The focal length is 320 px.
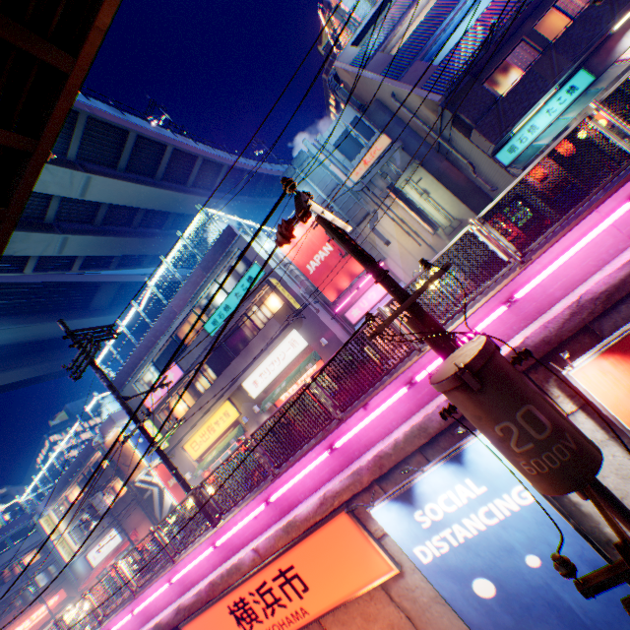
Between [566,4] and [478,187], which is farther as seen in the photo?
[478,187]

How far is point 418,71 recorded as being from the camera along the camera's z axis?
619 inches

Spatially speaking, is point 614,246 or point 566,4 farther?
point 566,4

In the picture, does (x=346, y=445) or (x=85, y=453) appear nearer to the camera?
(x=346, y=445)

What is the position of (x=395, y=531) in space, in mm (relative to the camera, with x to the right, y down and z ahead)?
(1501, 4043, 5895)

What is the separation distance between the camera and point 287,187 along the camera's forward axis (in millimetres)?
3254

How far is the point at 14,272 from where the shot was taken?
82.3 ft

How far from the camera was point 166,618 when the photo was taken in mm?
8914

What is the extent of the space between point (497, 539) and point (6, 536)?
2298 inches

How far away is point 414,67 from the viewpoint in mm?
16031

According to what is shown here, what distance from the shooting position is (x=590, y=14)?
39.7ft

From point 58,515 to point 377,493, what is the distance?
42415mm

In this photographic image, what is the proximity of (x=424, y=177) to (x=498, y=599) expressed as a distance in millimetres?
17408

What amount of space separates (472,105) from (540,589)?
16456 mm

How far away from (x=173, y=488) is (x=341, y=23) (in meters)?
38.1

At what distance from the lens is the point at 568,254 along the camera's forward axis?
521 centimetres

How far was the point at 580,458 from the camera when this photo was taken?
3154 mm

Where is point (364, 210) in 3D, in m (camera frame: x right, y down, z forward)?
(2.85, -6.01, 18.05)

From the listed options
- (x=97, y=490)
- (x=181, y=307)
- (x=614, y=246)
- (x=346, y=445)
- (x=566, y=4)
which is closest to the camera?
(x=614, y=246)

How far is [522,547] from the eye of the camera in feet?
17.0

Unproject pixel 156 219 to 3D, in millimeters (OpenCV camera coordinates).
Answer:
(-15866, -9579, 31438)

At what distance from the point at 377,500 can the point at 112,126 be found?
28184mm

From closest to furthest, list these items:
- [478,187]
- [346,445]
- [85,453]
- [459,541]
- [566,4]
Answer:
[459,541], [346,445], [566,4], [478,187], [85,453]
